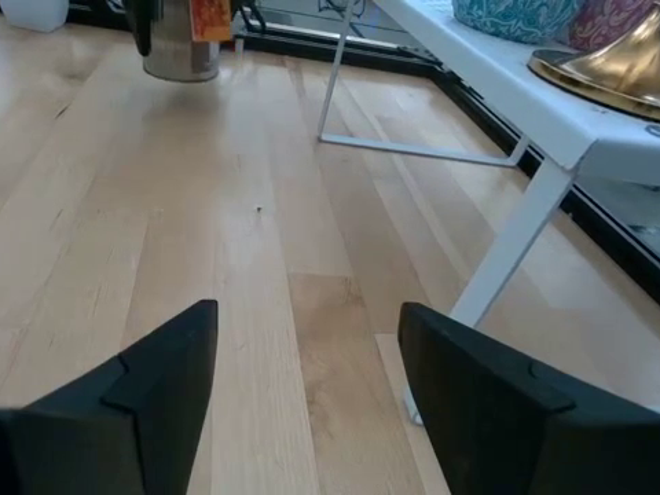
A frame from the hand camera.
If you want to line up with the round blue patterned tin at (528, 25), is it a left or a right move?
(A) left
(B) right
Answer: B
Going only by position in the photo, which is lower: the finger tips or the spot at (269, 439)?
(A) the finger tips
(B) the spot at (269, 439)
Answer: B
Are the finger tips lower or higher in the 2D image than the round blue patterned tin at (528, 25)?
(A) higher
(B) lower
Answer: B
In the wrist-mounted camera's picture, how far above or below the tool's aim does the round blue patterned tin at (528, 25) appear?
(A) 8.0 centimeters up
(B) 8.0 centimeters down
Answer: A
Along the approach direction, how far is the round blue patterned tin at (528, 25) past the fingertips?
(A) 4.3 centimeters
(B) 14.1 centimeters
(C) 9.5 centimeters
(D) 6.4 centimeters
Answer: B
